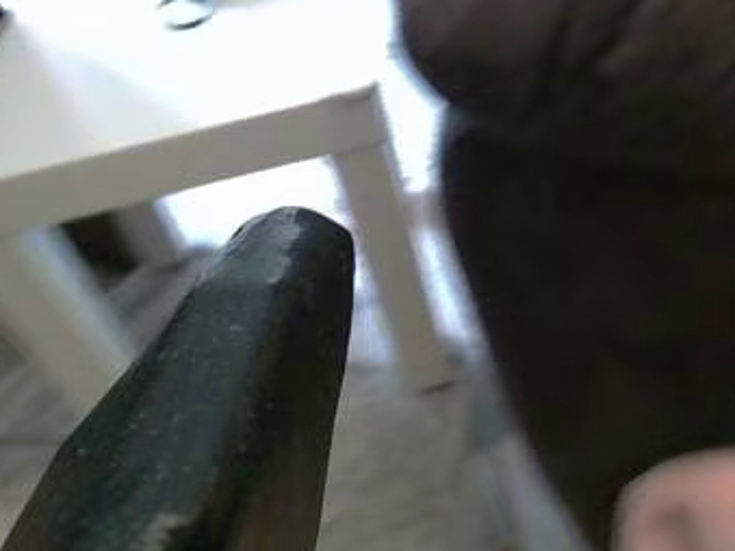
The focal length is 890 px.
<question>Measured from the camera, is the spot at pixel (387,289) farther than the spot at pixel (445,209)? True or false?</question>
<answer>true</answer>
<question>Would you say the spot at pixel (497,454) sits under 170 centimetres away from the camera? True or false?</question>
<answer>true</answer>
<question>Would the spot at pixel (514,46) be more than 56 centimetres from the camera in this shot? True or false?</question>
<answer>false</answer>
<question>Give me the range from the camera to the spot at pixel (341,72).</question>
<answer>64.1 centimetres</answer>
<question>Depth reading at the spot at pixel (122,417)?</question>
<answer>6.8 centimetres</answer>
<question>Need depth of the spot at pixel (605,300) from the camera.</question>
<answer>36.0 centimetres</answer>
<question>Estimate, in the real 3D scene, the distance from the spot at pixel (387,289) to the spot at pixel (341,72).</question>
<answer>21.4 centimetres</answer>
